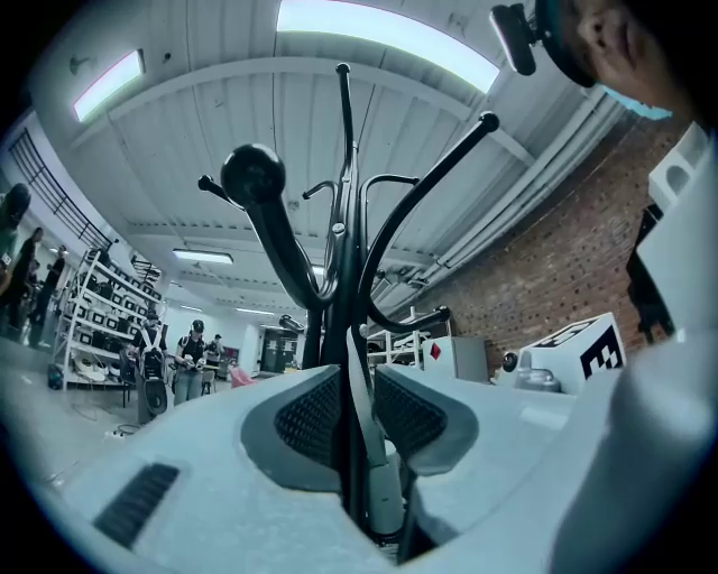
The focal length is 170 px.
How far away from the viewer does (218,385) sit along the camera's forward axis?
12.886 feet

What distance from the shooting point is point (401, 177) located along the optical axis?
1.099ft

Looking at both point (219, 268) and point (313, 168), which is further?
point (219, 268)

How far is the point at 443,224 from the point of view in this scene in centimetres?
208.1

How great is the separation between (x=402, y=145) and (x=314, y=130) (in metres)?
0.756

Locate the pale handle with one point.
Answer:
(381, 499)

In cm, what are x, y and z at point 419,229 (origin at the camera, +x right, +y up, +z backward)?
(80.7, 72.4, -219.5)

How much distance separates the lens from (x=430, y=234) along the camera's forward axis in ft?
7.501

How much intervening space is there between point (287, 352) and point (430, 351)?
13.976 ft

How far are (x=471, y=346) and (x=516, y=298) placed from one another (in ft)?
2.370

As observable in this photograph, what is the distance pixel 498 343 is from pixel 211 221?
4.106 metres

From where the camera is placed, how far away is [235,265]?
299.7 cm

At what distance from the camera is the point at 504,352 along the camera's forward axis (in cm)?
146.4

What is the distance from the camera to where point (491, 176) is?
136.1 cm

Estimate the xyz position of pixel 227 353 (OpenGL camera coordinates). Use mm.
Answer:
(-3760, -2038, -3884)

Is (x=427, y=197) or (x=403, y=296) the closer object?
(x=427, y=197)

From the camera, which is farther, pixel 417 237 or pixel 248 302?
pixel 248 302

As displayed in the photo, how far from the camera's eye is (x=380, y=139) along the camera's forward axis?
118.9cm
